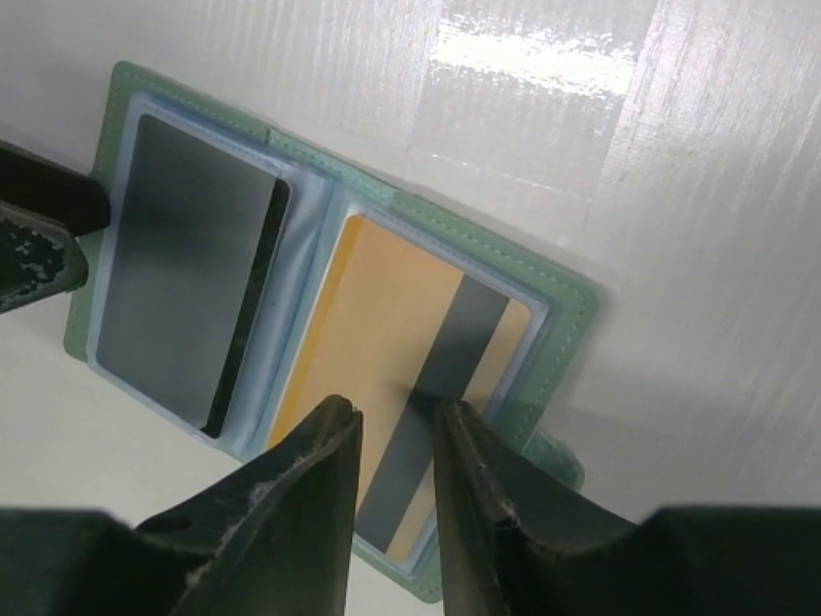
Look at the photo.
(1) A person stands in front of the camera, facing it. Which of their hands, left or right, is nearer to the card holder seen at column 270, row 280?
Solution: right
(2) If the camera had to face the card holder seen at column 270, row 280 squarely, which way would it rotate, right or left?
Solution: left
